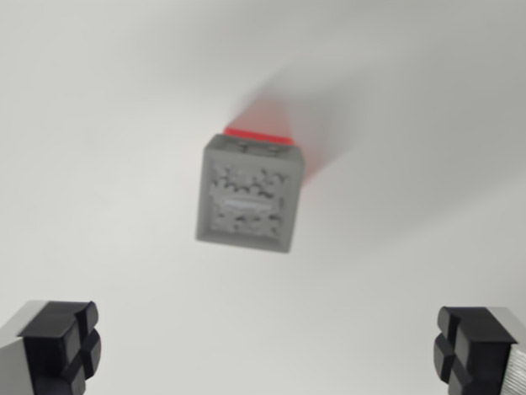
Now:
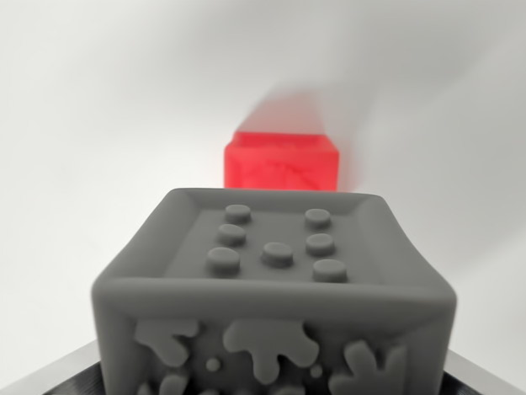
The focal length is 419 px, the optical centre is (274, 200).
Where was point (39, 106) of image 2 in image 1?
[80, 91]
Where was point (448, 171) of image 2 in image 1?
[379, 175]
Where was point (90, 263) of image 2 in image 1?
[102, 215]
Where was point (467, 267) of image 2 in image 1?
[387, 248]
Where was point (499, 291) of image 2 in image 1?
[410, 270]
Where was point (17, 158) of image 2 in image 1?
[56, 128]
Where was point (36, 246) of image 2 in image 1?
[61, 197]
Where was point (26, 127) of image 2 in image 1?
[67, 105]
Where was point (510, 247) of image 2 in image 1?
[420, 236]
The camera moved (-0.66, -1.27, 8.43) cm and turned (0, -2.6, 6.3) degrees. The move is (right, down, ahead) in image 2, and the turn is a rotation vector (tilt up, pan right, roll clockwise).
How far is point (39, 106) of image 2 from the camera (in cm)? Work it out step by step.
In image 1: (80, 91)
Lens distortion: small
With the camera's turn undone = (80, 91) rotated by (0, 2.6, -6.3) degrees = (92, 114)
Disparity in x = 92 - 39 = 53 px
Pixels from centre = 92 - 274 = -182 px
Depth = (focal length * move right - pixels from centre * move ahead) / disparity = (419 * (-0.66) - (-182) * 8.43) / 53 = (-276.54 - (-1534.26)) / 53 = 1257.72 / 53 = 23.7 cm
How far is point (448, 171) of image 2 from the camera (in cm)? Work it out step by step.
In image 1: (379, 175)
Lens distortion: small
With the camera's turn undone = (379, 175) rotated by (0, 2.6, -6.3) degrees = (396, 162)
Disparity in x = 396 - 448 = -52 px
Pixels from centre = 396 - 274 = 122 px
Depth = (focal length * move right - pixels from centre * move ahead) / disparity = (419 * (-0.66) - 122 * 8.43) / (-52) = (-276.54 - 1028.46) / (-52) = -1305 / (-52) = 25.1 cm
